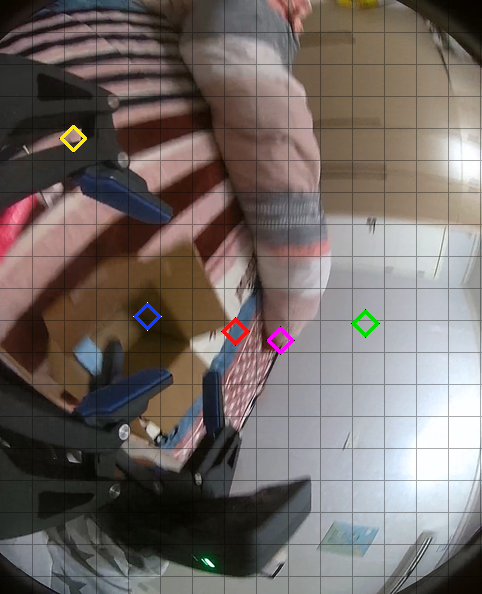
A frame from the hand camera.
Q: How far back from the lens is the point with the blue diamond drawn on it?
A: I'd estimate 35.9 cm.
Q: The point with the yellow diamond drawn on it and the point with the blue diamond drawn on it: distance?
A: That's roughly 32.6 cm.
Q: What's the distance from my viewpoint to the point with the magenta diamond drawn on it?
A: Roughly 82.2 cm.
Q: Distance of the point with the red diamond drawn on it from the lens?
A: I'd say 67.5 cm.
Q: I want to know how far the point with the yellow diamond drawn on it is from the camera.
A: Maybe 22.2 cm.
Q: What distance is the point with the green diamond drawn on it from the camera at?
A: The point with the green diamond drawn on it sits about 214.0 cm away.
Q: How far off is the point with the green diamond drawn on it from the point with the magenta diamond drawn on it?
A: It's about 183.8 cm.
